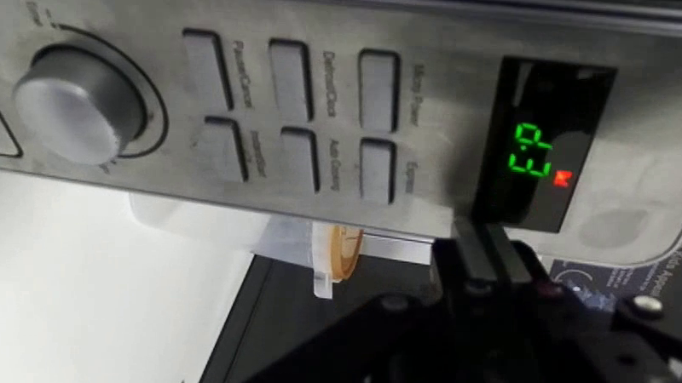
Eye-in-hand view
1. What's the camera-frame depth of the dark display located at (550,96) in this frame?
It's roughly 14.1 cm from the lens.
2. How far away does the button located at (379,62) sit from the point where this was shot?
Estimated at 14.3 cm.
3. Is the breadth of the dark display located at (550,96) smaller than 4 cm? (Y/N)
Y
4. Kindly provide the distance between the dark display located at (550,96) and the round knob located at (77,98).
That's roughly 11.6 cm.
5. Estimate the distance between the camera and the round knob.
15.7 cm or so.
